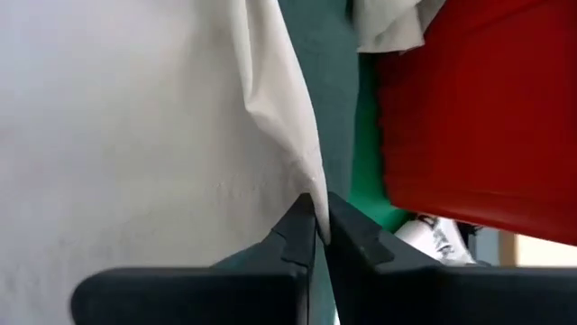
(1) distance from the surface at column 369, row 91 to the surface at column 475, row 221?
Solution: 17.1cm
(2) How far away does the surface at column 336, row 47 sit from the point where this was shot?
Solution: 15.9cm
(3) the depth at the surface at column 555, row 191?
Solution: 18.8cm
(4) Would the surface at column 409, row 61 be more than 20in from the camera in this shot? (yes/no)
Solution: No
